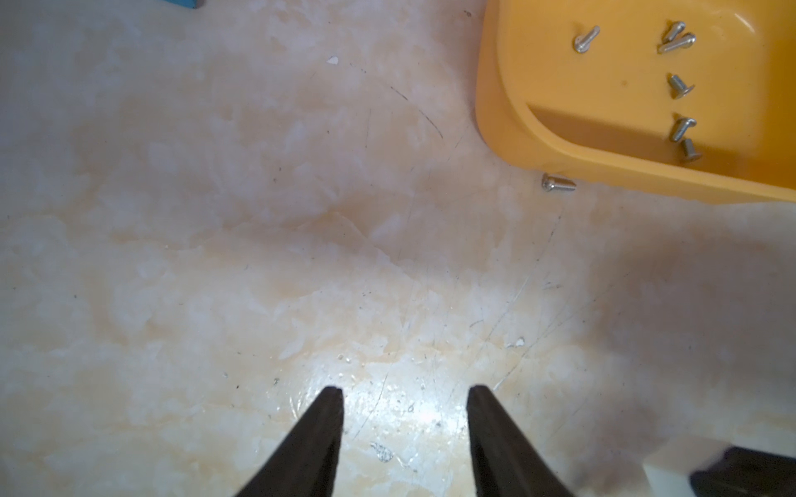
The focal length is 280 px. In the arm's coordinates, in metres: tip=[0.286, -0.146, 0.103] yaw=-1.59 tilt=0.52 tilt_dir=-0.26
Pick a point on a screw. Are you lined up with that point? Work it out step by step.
Screw: pixel (684, 42)
Going straight down, the gripper lands at: (382, 330)
Gap right in the picture ~ 0.219 m
Gap up in the picture ~ 0.194 m
Picture right, in the arm's axes = (cos(yaw), sin(yaw)) = (cos(-1.59), sin(-1.59)) = (-0.019, -1.000)
Picture up, in the arm's axes = (-sin(yaw), cos(yaw)) = (1.000, -0.019)
Move = gap right * picture right + gap up * picture up = 0.219 * (-0.019, -1.000) + 0.194 * (1.000, -0.019) = (0.190, -0.223) m
New position = tip + move = (0.286, -0.146) + (0.190, -0.223) = (0.476, -0.369) m
Distance to move = sqrt(0.190**2 + (-0.223)**2) = 0.293 m
Lined up (within 0.02 m)? 0.293 >= 0.02, so no
